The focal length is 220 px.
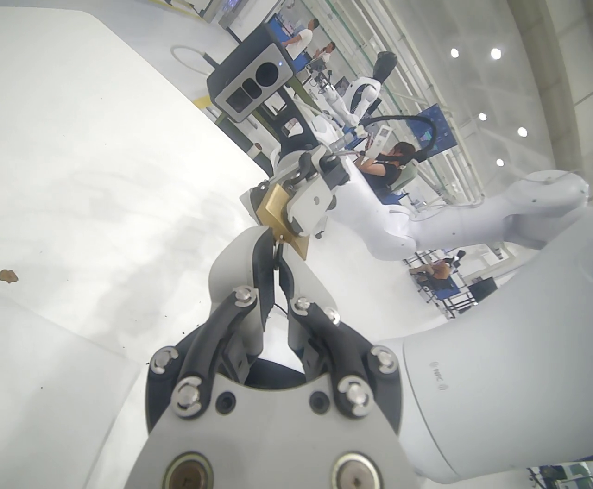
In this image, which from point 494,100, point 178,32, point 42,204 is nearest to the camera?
point 42,204

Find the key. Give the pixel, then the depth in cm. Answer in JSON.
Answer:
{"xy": [279, 244], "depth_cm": 12.8}

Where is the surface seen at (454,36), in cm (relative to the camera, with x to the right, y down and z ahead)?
(299.2, -362.2, 339.5)

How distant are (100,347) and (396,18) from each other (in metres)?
5.637

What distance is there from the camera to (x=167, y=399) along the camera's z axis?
63 mm

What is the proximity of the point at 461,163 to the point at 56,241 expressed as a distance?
6.113m

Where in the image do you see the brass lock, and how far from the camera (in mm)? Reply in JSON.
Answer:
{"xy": [270, 207], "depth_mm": 125}

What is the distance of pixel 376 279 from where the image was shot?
128.90 inches

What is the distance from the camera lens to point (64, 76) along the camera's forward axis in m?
0.308

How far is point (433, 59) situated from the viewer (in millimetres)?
3751

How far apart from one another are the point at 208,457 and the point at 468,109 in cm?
622.2

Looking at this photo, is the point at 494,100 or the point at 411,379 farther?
the point at 494,100

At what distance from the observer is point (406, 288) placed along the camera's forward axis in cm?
407.4

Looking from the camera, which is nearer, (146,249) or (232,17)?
(146,249)

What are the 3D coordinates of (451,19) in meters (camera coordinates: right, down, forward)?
(2.819, -3.759, 3.204)

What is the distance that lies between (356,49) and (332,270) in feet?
15.677

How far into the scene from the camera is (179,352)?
7.6 cm

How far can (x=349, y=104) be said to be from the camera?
213.9 centimetres

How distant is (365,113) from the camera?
208.1 centimetres
